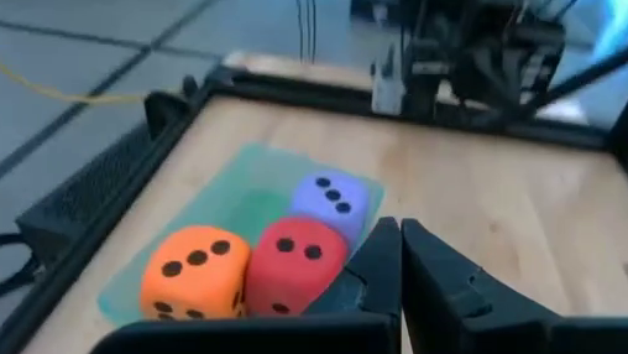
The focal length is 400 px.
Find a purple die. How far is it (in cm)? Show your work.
Pixel: (331, 194)
Edges: (301, 182), (364, 219)
Apparent size = sqrt((364 - 301)^2 + (219 - 182)^2) = 73 px
Physical size ≈ 8.0 cm
Distance = focal length * physical size / apparent size = 400 * 8.0 / 73 = 43.8 cm
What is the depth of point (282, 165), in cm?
55.4
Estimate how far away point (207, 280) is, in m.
0.334
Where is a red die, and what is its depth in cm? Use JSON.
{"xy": [299, 255], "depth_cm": 36.2}
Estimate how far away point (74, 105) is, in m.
2.096
